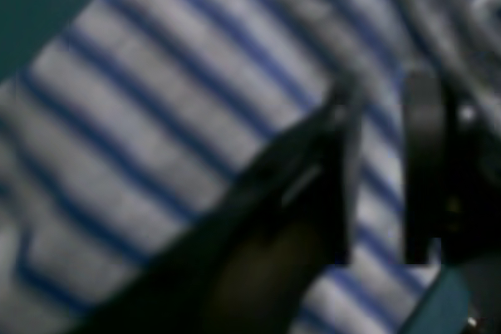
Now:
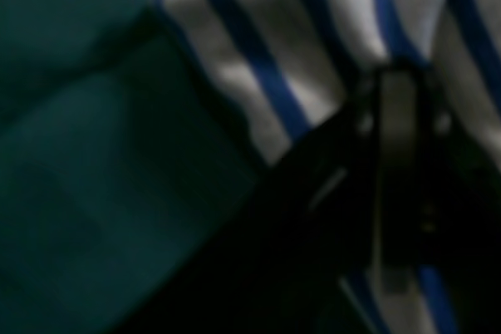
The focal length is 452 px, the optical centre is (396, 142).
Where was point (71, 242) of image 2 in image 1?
out of view
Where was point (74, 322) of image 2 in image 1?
out of view
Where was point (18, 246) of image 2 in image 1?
out of view
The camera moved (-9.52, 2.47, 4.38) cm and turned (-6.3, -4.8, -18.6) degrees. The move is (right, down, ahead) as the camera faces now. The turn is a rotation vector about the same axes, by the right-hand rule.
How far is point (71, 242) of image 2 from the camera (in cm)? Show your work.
Match in image 1: out of view, so can't triangulate
Depth ~ 13.1 cm
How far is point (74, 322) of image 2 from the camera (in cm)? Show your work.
Match in image 1: out of view, so can't triangulate
Depth ~ 13.3 cm
